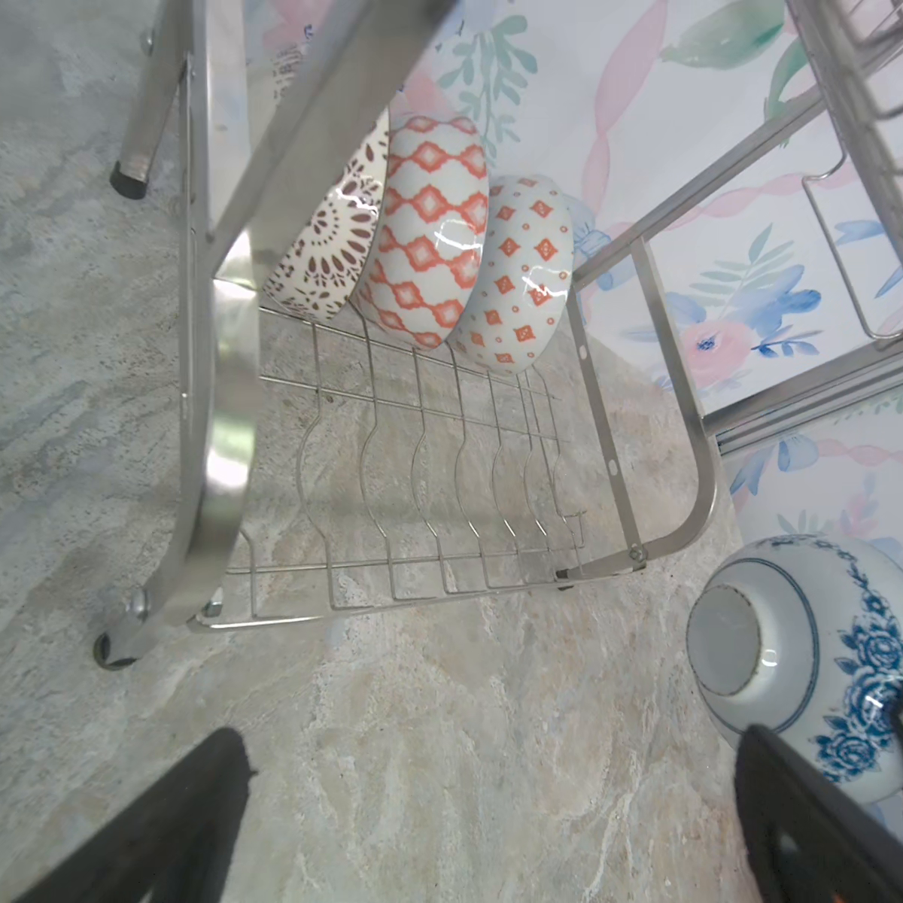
The TCP must translate sideways to align with the rack leg at pixel (170, 29), by fourteen centimetres to the left.
The depth at the rack leg at pixel (170, 29) is twenty-two centimetres.
Relative to where the jaws point in the wrist view, the rack leg at pixel (170, 29) is fifteen centimetres up.
